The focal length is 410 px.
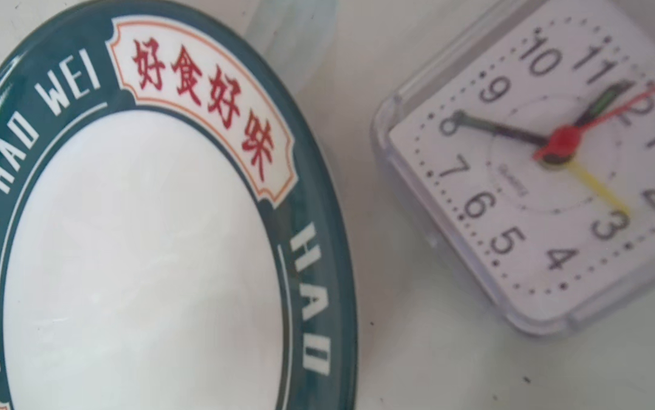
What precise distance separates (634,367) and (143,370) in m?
0.147

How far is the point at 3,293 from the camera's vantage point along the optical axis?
0.539ft

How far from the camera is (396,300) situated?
0.406 feet

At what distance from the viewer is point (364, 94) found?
13.7 cm

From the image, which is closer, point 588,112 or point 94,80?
point 588,112

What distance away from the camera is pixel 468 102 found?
0.104 metres

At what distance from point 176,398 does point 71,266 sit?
71 millimetres

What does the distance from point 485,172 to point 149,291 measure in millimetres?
115

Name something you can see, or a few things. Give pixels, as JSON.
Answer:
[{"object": "small clear-cased clock", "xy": [602, 151]}]

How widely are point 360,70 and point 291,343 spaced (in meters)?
0.081

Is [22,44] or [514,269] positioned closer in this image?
[514,269]

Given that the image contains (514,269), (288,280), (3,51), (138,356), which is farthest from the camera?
(3,51)

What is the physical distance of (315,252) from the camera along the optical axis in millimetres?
103

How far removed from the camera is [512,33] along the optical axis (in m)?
0.106

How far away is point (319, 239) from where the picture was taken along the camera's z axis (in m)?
0.101

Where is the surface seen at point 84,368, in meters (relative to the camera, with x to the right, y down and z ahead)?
(-0.100, 0.062, 0.148)

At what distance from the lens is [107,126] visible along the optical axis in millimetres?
151

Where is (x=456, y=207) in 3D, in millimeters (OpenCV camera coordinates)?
(28, 2, 100)
